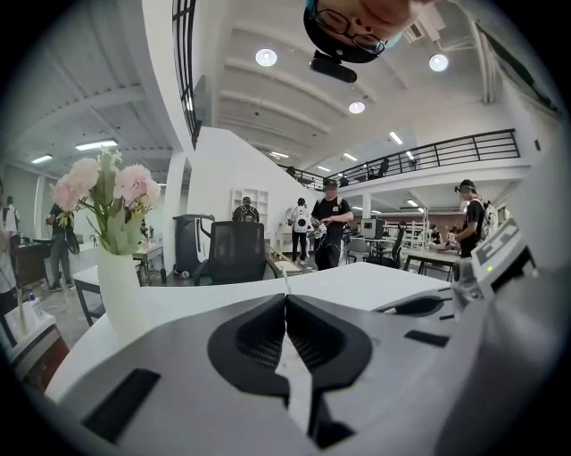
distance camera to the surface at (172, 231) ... 228.1 centimeters
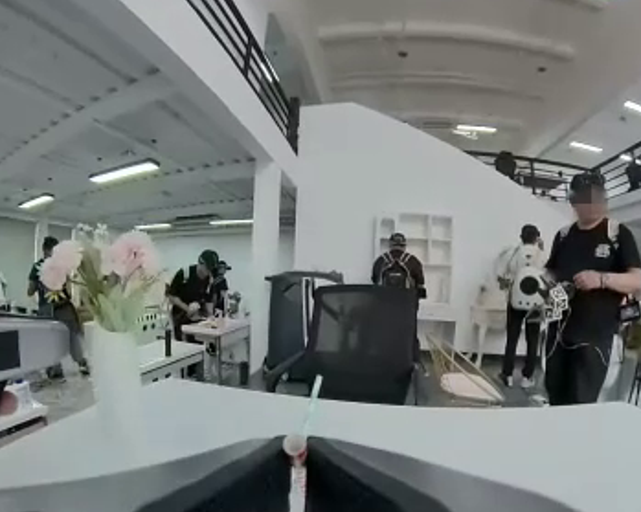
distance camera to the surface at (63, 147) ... 274.3 centimeters
